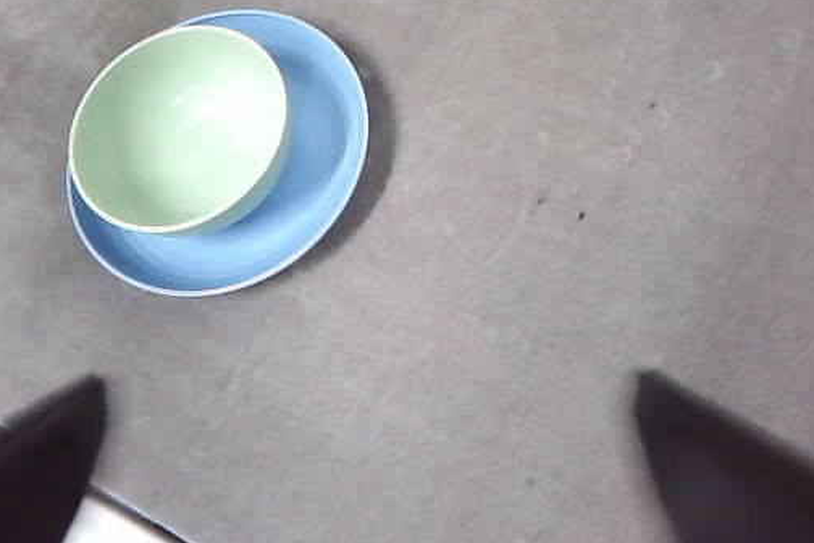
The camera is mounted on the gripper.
Q1. If this image were split down the middle into two tiles, which tile would lack the part of the green bowl seen at 180,133, left or right?
A1. Right.

Q2. Which half of the photo, right or left, would you crop off to get rid of the part of the blue plate seen at 236,256?
A2. Left.

